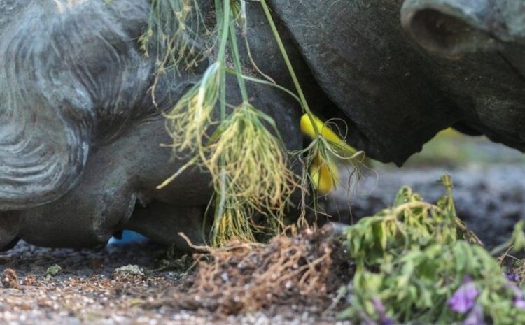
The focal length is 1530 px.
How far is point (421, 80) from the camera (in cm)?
183.5
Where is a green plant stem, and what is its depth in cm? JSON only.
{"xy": [238, 63], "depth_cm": 166.6}
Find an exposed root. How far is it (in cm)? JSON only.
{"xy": [269, 275], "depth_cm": 152.2}
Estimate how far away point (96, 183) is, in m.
1.78
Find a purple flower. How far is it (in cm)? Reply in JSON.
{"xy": [464, 297], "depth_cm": 144.7}
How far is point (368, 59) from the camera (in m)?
1.81
